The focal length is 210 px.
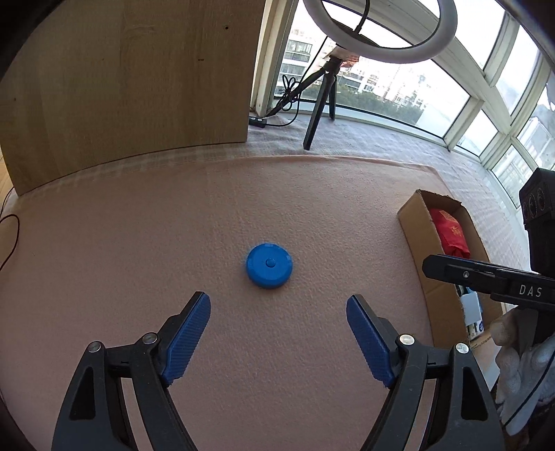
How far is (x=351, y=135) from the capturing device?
1.526 feet

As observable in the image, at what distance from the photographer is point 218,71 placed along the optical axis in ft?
0.79

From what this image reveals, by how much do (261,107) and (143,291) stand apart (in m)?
0.41

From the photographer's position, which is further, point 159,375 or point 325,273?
point 325,273

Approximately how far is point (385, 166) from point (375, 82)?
30.7 cm

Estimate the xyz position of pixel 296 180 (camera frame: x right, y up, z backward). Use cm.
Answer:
(2.7, 8.7, -32.3)

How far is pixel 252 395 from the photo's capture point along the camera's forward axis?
0.16 meters

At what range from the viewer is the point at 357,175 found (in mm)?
369

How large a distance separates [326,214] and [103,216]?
0.32 metres

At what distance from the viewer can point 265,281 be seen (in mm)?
216

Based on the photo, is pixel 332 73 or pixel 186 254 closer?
pixel 186 254

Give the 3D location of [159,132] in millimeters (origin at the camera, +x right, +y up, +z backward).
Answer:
(-196, 171, -280)

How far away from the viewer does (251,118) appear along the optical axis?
388 millimetres

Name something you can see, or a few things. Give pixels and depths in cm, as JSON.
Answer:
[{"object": "black tripod", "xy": [321, 101], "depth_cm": 33.8}, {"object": "wooden panel", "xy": [132, 87], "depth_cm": 20.3}, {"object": "round blue disc", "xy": [269, 265], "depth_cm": 22.5}, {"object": "box", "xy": [415, 222], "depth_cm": 28.7}]

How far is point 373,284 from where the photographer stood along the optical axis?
254 mm

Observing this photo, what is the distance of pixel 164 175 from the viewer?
27.9cm

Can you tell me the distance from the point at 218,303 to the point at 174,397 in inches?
4.43

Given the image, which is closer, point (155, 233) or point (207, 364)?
point (207, 364)
